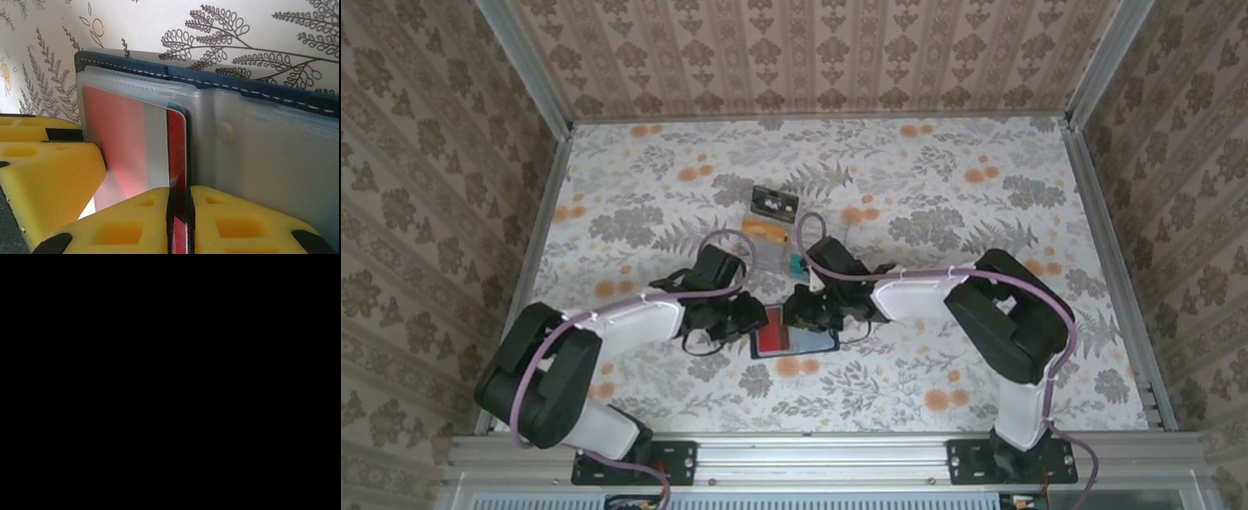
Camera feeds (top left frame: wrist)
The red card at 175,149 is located 1.8cm from the end effector's fingertips.
